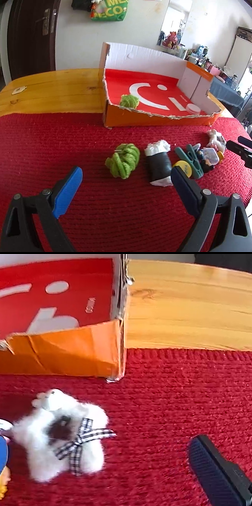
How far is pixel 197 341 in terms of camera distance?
228mm

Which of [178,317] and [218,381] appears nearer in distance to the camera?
[218,381]

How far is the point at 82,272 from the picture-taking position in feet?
0.948

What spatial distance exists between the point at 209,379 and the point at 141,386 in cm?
5.8

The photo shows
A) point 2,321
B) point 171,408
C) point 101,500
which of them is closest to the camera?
point 101,500

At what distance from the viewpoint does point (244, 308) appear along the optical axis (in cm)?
27.9

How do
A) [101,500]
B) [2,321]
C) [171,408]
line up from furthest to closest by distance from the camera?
[2,321]
[171,408]
[101,500]

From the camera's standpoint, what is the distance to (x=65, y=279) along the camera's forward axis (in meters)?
0.281

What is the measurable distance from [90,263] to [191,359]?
0.611ft

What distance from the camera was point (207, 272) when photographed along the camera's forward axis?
0.361 meters

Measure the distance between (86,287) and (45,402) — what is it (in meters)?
0.182

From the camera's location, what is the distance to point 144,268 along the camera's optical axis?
0.356 meters

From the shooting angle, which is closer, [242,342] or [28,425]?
[28,425]

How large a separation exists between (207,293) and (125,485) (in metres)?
0.277

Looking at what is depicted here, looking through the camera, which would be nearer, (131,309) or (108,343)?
(108,343)

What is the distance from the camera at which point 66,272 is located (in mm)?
287

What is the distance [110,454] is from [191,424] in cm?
5.8

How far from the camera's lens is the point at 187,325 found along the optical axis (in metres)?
0.247

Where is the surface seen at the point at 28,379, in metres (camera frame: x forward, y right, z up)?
(0.170, -0.075, 0.000)

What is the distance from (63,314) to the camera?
0.231 metres

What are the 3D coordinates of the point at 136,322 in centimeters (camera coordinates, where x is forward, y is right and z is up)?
(24.8, 1.2, 6.2)

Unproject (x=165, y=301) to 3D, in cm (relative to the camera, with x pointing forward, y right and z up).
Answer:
(28.2, 5.1, 9.7)
